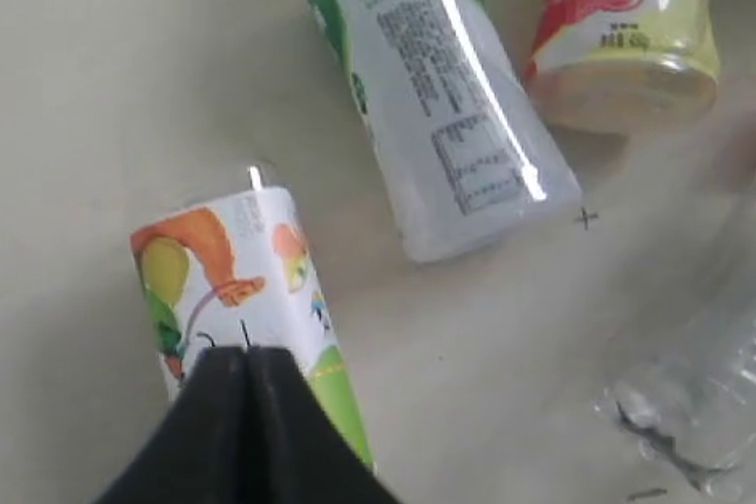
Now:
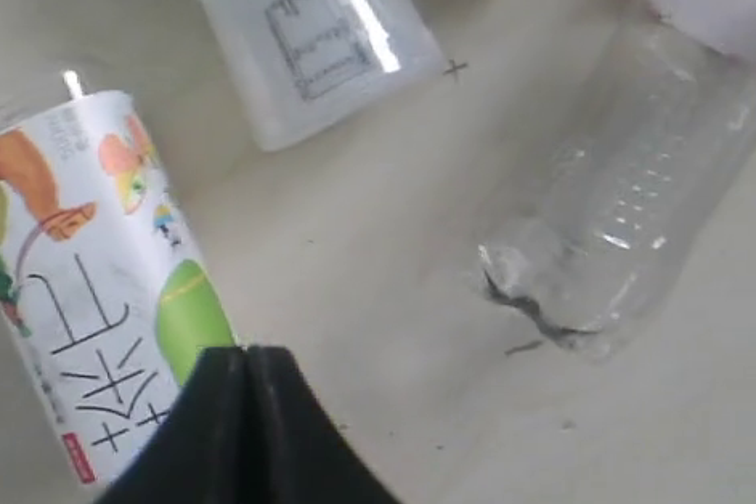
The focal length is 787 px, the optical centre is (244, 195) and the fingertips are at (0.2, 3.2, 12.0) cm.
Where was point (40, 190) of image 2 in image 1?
[219, 260]
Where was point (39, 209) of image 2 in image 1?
[215, 276]
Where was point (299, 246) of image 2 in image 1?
[430, 360]
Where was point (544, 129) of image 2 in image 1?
[671, 280]
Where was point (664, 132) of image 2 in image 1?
out of view
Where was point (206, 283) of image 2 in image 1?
[344, 374]
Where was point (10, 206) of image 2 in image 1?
[191, 271]
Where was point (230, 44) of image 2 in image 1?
[391, 165]
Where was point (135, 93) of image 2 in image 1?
[292, 205]
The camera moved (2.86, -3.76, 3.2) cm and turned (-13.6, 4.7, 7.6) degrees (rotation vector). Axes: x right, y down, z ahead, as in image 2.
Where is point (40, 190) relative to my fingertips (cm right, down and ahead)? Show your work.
In image 1: (219, 260)
Lens distortion: small
Without the rotation = (219, 260) rotated by (13.6, -4.7, -7.6) degrees = (150, 80)
Parallax in x = 150 - 40 = 110 px
Pixels from centre = 150 - 244 = -94 px
Depth = (focal length × move right - pixels from centre × move ahead) / parallax = (787 × 2.86 - (-94) × 3.2) / 110 = (2250.82 - (-300.8)) / 110 = 2551.62 / 110 = 23.2 cm
Right of the camera = (x - centre x) × depth / focal length = (40 - 244) × 23.2 / 787 = -6.0 cm
Down from the camera = (y - centre y) × depth / focal length = (190 - 195) × 23.2 / 787 = -0.1 cm
Offset = (right, down, depth) - fingertips = (-6.0, -0.1, 23.2) - (0.2, 3.2, 12.0) = (-6.2, -3.3, 11.2) cm
Between the fingers? no
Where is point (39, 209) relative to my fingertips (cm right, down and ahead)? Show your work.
In image 1: (215, 276)
Lens distortion: small
Without the rotation = (215, 276) rotated by (13.6, -4.7, -7.6) degrees = (148, 96)
Parallax in y = 96 - 209 = -113 px
Pixels from centre = 96 - 195 = -99 px
Depth = (focal length × move down - pixels from centre × move ahead) / parallax = (787 × (-3.76) - (-99) × 3.2) / (-113) = (-2959.12 - (-316.8)) / (-113) = -2642.32 / (-113) = 23.4 cm
Right of the camera = (x - centre x) × depth / focal length = (39 - 244) × 23.4 / 787 = -6.1 cm
Down from the camera = (y - centre y) × depth / focal length = (209 - 195) × 23.4 / 787 = 0.4 cm
Offset = (right, down, depth) - fingertips = (-6.1, 0.4, 23.4) - (0.2, 3.2, 12.0) = (-6.3, -2.8, 11.4) cm
Between the fingers? no
